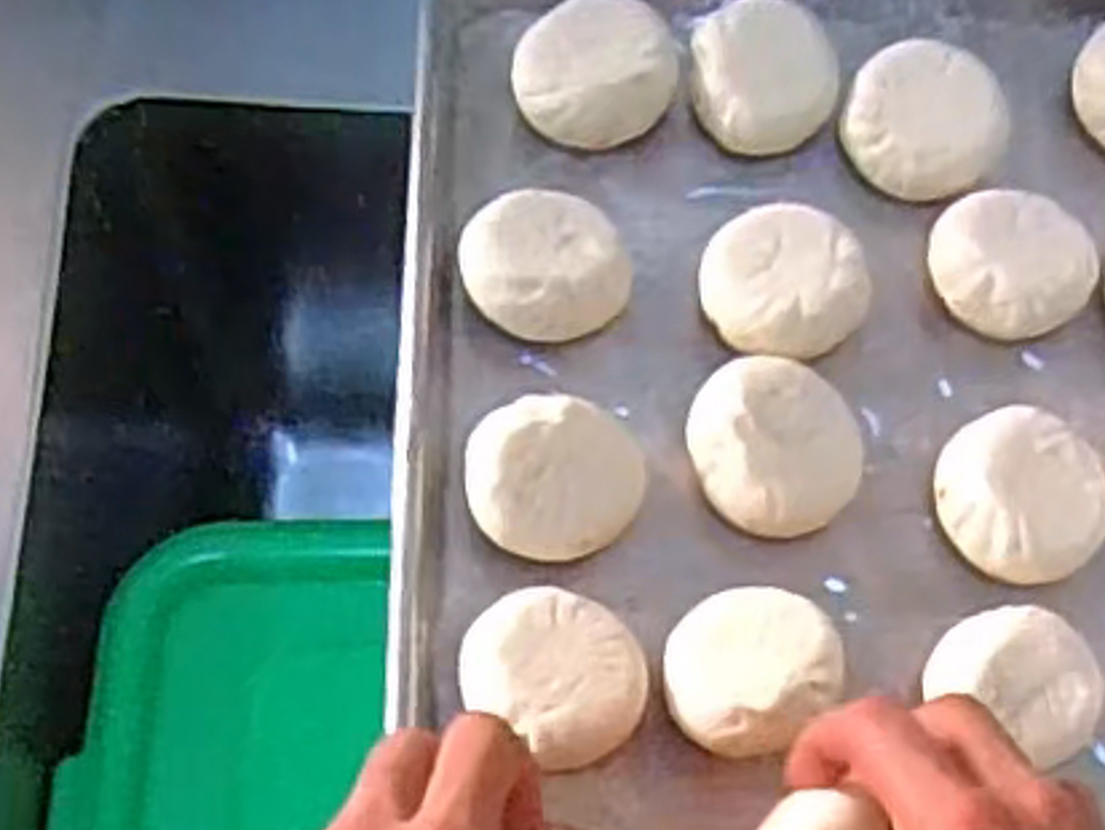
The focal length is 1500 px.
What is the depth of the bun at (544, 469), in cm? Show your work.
Edges: (463, 479), (648, 479)
Actual size ≈ 6.0 cm
Size in the image = 648 - 463 = 185 px
Depth = focal length * actual size / size in the image = 1500 * 6.0 / 185 = 48.6 cm
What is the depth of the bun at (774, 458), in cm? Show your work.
Edges: (774, 356), (774, 539)
Actual size ≈ 6.1 cm
Size in the image = 539 - 356 = 183 px
Depth = focal length * actual size / size in the image = 1500 * 6.1 / 183 = 50.0 cm
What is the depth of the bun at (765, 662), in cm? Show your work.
Edges: (661, 670), (847, 670)
Actual size ≈ 6.0 cm
Size in the image = 847 - 661 = 186 px
Depth = focal length * actual size / size in the image = 1500 * 6.0 / 186 = 48.4 cm
